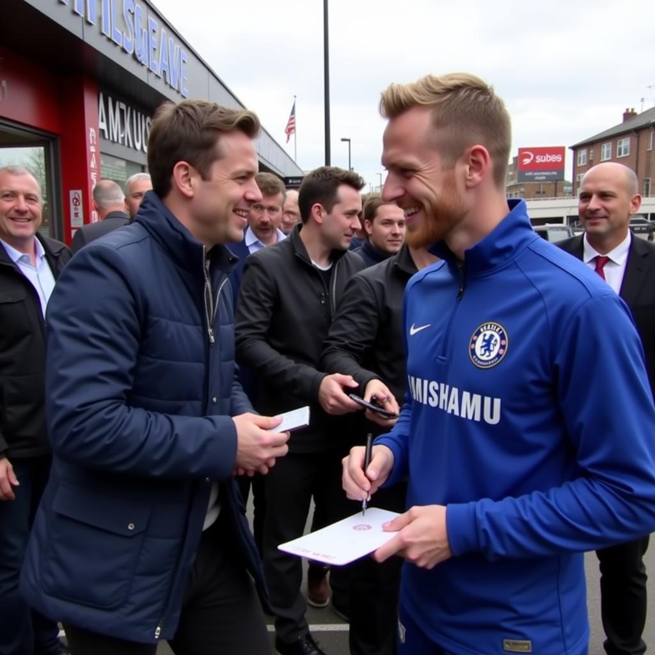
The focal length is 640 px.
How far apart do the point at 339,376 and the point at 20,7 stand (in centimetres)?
538

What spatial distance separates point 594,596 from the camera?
12.5ft

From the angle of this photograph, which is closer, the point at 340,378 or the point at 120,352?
the point at 120,352

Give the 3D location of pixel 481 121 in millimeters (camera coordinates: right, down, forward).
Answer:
(358, -478, 1494)

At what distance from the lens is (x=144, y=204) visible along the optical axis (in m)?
1.90

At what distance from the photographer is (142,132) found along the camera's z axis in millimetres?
11391

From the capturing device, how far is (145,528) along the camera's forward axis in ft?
5.66

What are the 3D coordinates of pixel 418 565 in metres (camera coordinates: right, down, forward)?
(0.20, 0.53, 1.42)

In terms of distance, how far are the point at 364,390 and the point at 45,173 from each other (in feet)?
23.9

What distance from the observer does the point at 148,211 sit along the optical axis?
6.14 ft

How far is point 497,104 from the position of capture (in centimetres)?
153

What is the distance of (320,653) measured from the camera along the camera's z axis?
10.2ft

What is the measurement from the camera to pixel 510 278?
4.85ft

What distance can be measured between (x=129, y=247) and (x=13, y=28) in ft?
20.3

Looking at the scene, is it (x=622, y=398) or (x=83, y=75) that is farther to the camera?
(x=83, y=75)

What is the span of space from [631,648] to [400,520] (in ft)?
7.50

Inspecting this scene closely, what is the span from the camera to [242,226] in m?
2.02

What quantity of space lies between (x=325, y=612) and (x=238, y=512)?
6.50 feet

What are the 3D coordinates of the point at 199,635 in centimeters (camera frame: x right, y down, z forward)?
(-41, 98, 205)

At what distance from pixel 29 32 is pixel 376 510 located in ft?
22.8

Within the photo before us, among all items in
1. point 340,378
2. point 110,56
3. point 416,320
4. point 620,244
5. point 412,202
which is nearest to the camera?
point 412,202

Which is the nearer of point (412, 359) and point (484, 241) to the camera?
point (484, 241)

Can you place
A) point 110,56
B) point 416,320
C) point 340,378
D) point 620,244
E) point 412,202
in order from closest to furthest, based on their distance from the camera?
point 412,202 → point 416,320 → point 340,378 → point 620,244 → point 110,56
